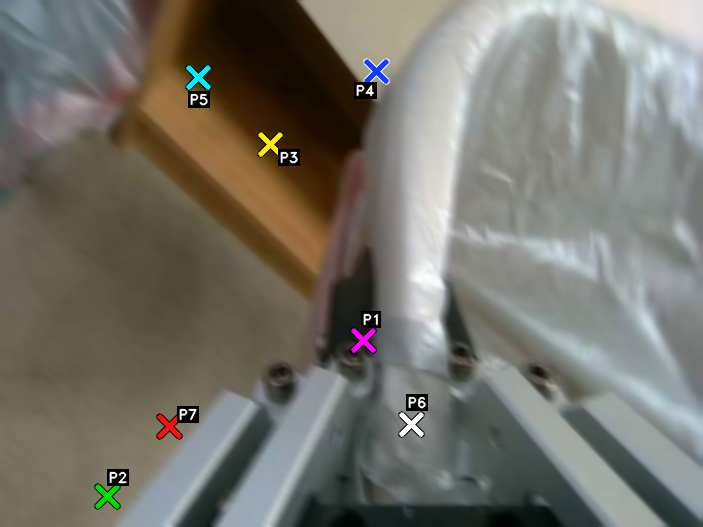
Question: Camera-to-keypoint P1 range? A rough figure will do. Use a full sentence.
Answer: By my estimate, keypoint P1 is 104 mm from the camera.

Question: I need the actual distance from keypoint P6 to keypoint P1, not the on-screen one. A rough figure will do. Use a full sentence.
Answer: As the crow flies, keypoint P6 to keypoint P1 is 22 mm.

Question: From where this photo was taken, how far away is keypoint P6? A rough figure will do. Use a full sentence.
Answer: Looking through the camera, keypoint P6 is about 91 mm away.

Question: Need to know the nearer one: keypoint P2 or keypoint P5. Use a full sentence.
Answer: Of keypoint P2 and keypoint P5, nearest the camera position is keypoint P2.

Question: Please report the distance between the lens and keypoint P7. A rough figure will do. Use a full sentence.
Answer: The camera is separated from keypoint P7 by 381 mm.

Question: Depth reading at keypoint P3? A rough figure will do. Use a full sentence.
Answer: The camera sees keypoint P3 at a depth of 515 mm.

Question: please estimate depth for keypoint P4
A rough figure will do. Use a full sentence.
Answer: The camera is separated from keypoint P4 by 324 mm.

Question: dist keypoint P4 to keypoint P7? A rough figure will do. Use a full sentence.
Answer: The straight-line distance between keypoint P4 and keypoint P7 is 345 mm.

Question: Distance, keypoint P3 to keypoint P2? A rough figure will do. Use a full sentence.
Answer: Measured in 3D, the distance from keypoint P3 to keypoint P2 is 363 mm.

